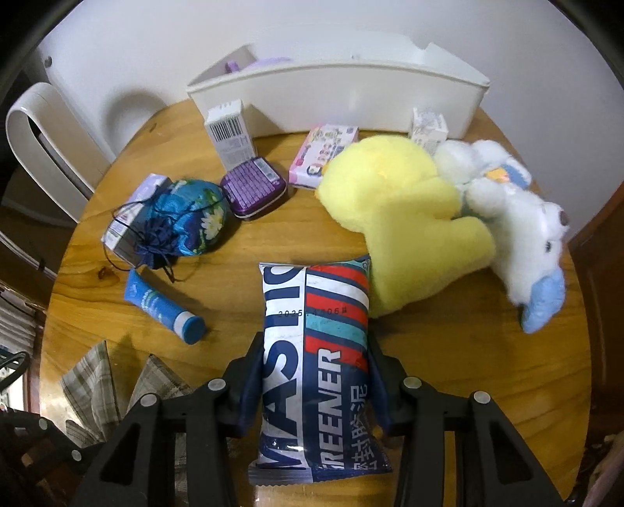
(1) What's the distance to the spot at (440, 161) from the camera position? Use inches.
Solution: Depth: 4.7 in.
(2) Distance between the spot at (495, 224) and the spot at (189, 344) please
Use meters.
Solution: ~0.209 m
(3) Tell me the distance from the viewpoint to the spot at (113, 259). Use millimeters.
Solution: I'd say 188 mm.
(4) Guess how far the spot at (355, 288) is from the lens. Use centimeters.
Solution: About 10.4 cm from the camera.
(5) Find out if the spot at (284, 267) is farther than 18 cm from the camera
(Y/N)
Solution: N
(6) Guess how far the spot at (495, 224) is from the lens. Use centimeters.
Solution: Its depth is about 10.9 cm.
